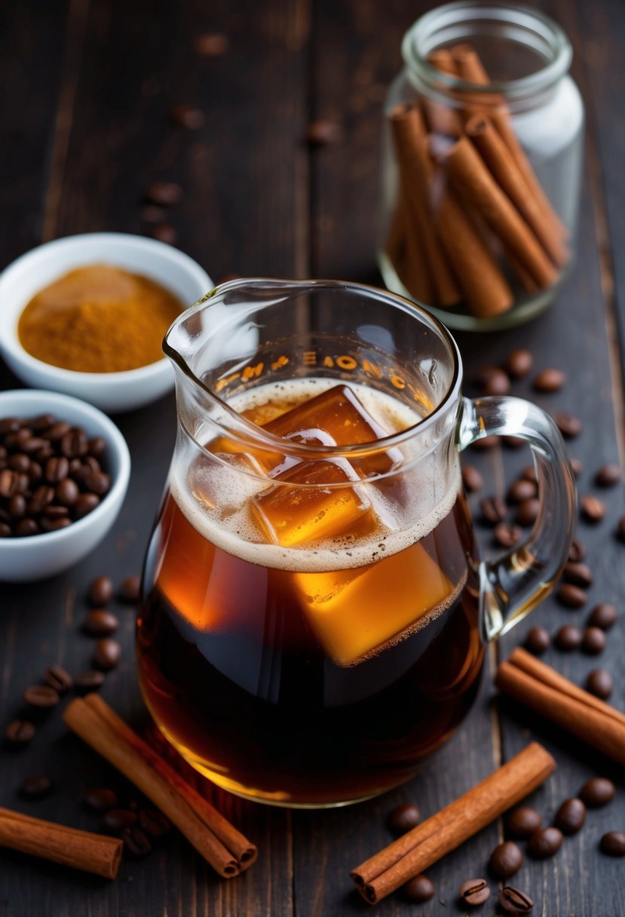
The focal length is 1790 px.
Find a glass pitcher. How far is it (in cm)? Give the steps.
Pixel: (328, 544)
Edges: (306, 805), (350, 283)
Size in the image = √((350 − 306)² + (805 − 283)²) = 524 px
Real size ≈ 14.1 cm
Depth = focal length × real size / size in the image = 1790 × 14.1 / 524 = 48.2 cm
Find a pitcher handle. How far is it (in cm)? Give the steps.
Pixel: (551, 522)
Edges: (522, 399), (525, 614)
Size in the image = √((525 − 522)² + (614 − 399)²) = 215 px
Real size ≈ 6.1 cm
Depth = focal length × real size / size in the image = 1790 × 6.1 / 215 = 50.8 cm
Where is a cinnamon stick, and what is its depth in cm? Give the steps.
Pixel: (454, 824)
Edges: (360, 890), (549, 755)
Size in the image = √((549 − 360)² + (890 − 755)²) = 232 px
Real size ≈ 6.7 cm
Depth = focal length × real size / size in the image = 1790 × 6.7 / 232 = 51.7 cm
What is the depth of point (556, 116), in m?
0.658
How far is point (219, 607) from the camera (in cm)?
47.2
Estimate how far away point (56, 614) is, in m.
0.578
